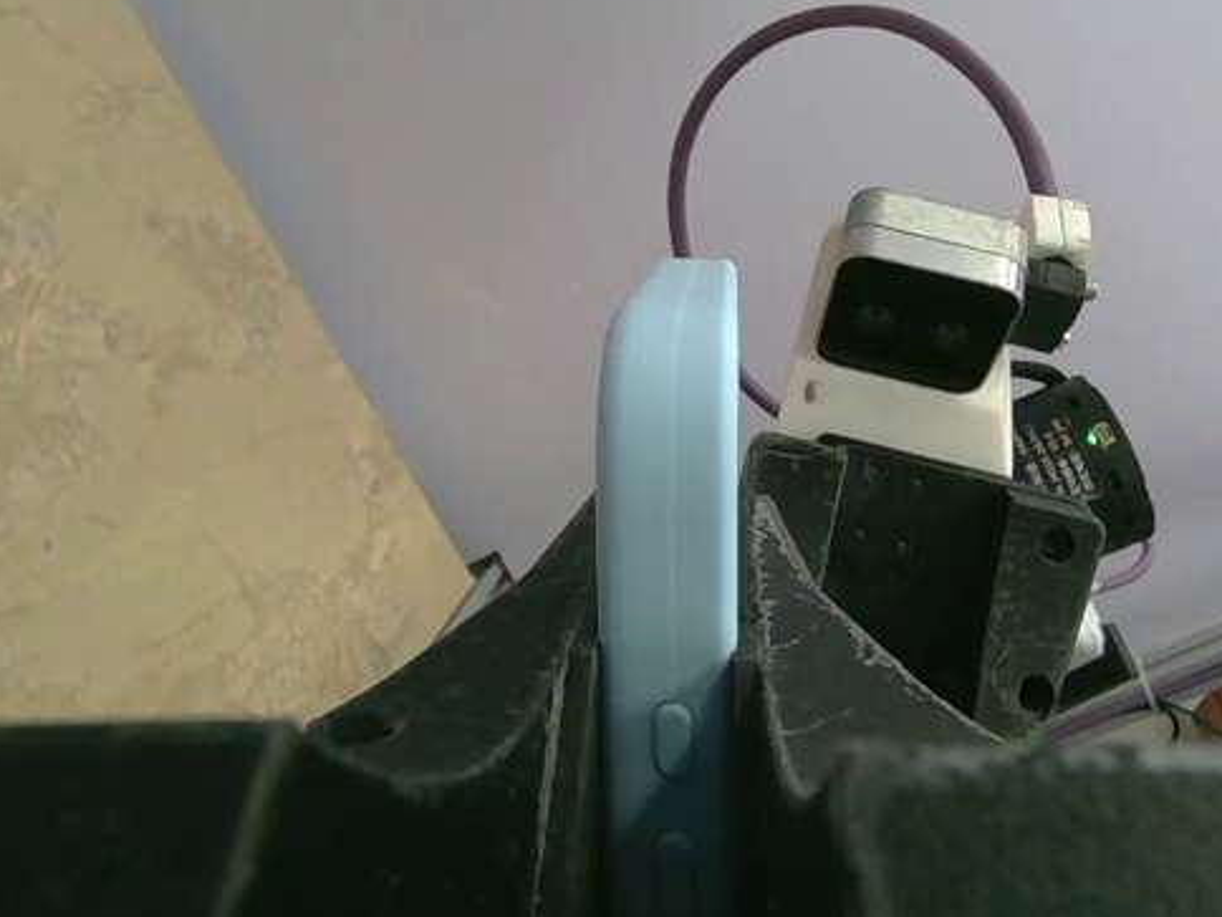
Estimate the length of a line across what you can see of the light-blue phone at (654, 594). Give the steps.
True size ~ 1.2 cm
Opposite edges: (599, 594), (735, 594)
Size in the image = 735 - 599 = 136 px
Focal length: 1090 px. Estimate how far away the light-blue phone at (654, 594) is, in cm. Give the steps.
Distance = focal length * true size / size in the image = 1090 * 1.2 / 136 = 9.6 cm
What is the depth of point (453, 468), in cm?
84.5
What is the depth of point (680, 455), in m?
0.097
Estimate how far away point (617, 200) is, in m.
0.787
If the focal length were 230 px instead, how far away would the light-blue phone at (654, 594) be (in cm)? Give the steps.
Distance = focal length * true size / size in the image = 230 * 1.2 / 136 = 2.0 cm
